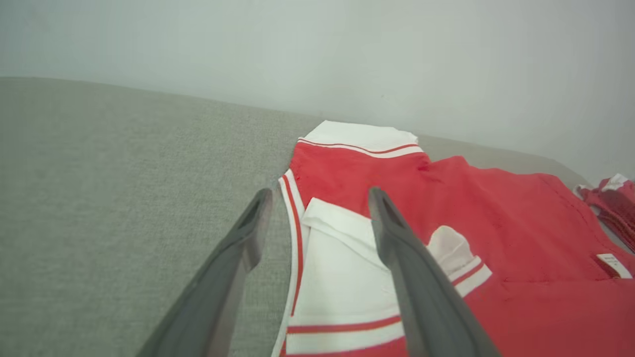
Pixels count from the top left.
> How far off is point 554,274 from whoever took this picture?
20.4 cm
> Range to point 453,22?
39.9 cm
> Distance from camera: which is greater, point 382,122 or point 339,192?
point 382,122
